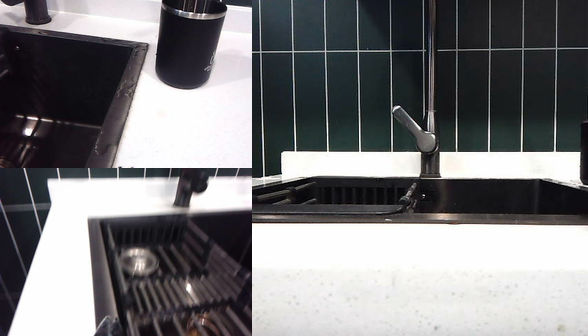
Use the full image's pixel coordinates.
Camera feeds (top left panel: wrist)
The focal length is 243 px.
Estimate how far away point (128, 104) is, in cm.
30.2
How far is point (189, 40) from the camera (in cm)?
30.1
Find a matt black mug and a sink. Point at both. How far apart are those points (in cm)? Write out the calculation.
Matt black mug: at (190, 43), depth ≈ 30.3 cm
Sink: at (72, 77), depth ≈ 48.0 cm
Difference across the image ≈ 20.7 cm
Depth difference = 48.0 − 30.3 = 17.7 cm
Total distance = √(difference across the image² + depth difference²) = √(20.7² + 17.7²) = 27.2 cm
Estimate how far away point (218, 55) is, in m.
0.445
